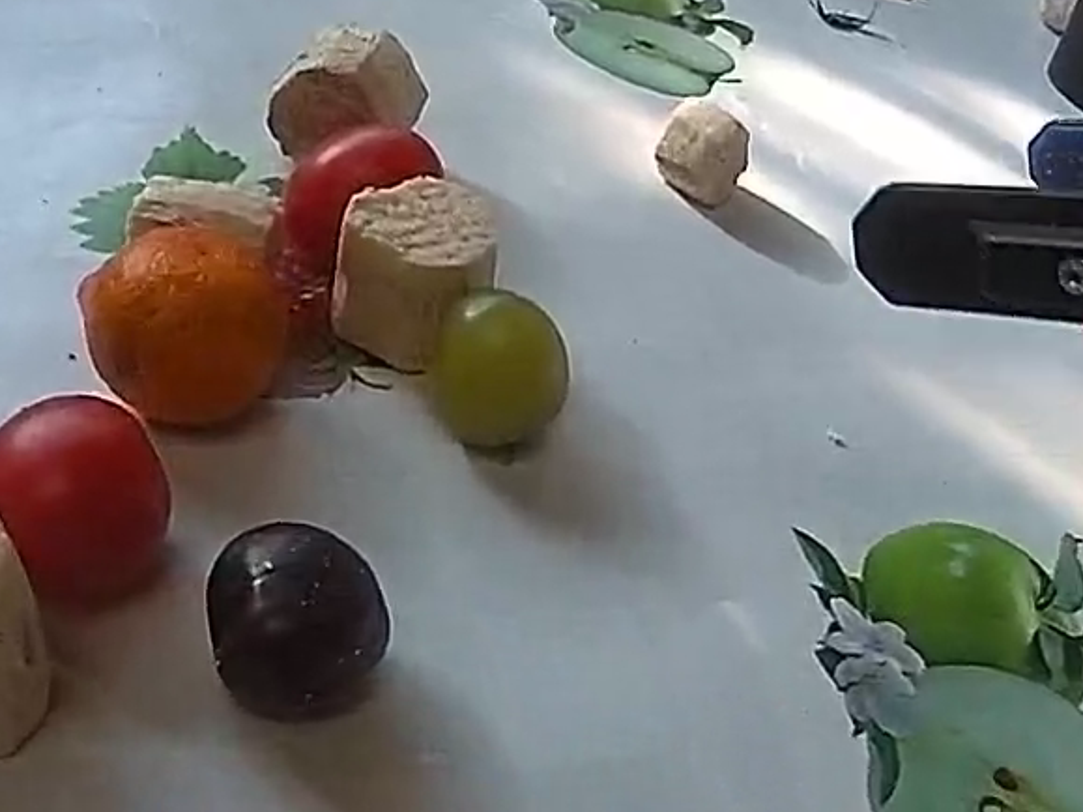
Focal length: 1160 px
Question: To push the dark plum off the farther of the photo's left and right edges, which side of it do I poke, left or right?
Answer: Left

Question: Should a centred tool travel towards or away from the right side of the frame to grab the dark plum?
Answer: Away from

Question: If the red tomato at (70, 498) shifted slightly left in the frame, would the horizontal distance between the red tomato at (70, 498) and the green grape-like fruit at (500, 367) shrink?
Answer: No

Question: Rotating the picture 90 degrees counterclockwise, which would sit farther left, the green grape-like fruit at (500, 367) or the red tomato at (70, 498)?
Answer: The green grape-like fruit

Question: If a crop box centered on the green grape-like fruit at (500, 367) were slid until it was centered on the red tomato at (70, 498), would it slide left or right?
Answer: Left

